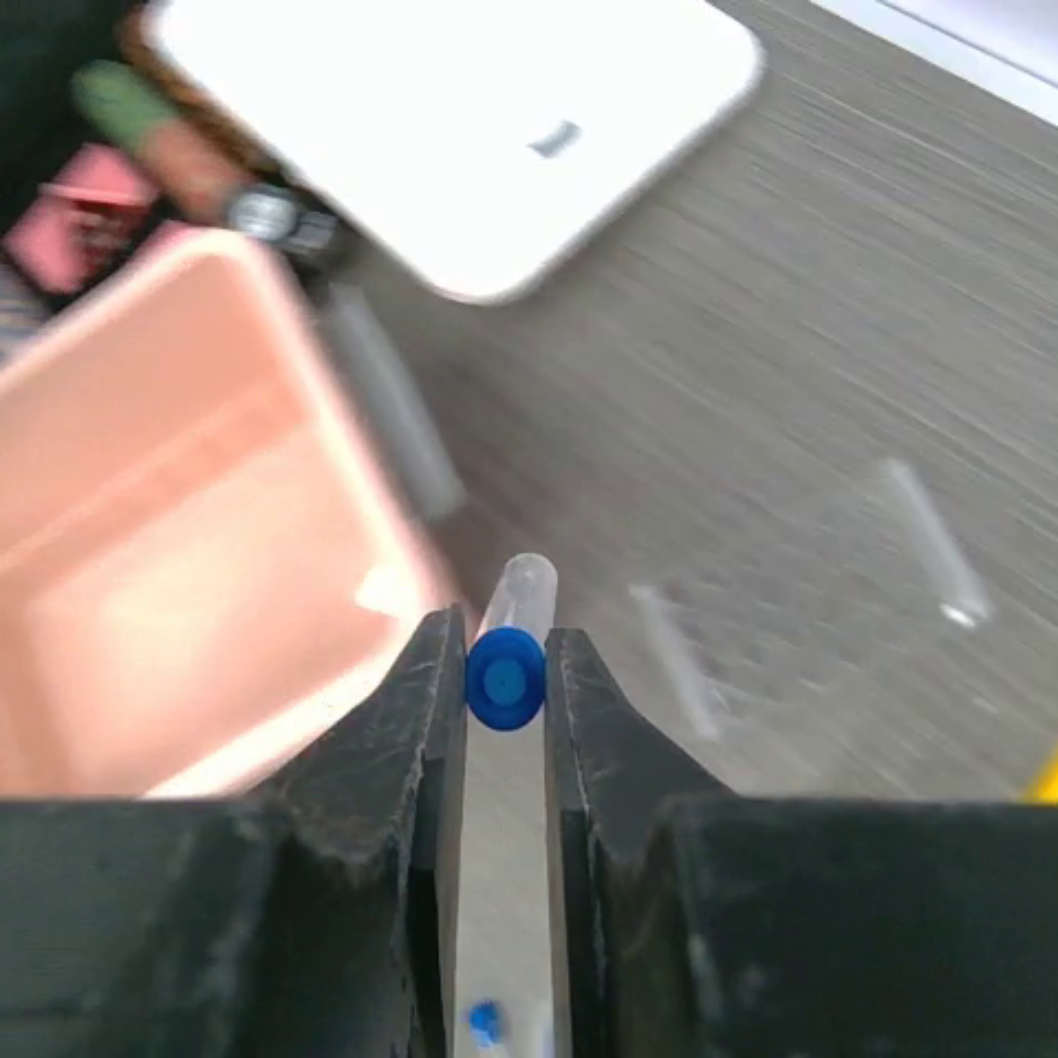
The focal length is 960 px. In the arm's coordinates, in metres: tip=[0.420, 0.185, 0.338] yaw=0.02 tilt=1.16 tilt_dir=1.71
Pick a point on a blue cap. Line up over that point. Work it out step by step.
Blue cap: at (505, 666)
Spot straight below the gripper: (694, 736)
Error right in the picture ≈ 0.006 m, after correcting for the viewing angle (in raw pixels, the point is left of the landing spot)
Error up in the picture ≈ -0.007 m, after correcting for the viewing angle (in raw pixels, the point is above the landing spot)
Picture right, in the arm's axes = (cos(yaw), sin(yaw)) = (cos(0.02), sin(0.02)) = (1.000, 0.020)
Picture up, in the arm's axes = (-sin(yaw), cos(yaw)) = (-0.020, 1.000)
Move = error right × picture right + error up × picture up = 0.006 × (1.000, 0.020) + (-0.007) × (-0.020, 1.000) = (0.006, -0.007) m
Target = tip + move = (0.420, 0.185) + (0.006, -0.007) = (0.426, 0.178) m
Distance to move = √(0.006² + (-0.007)²) = 0.009 m
Lined up before the move (within 0.02 m)? 0.009 < 0.02, so yes
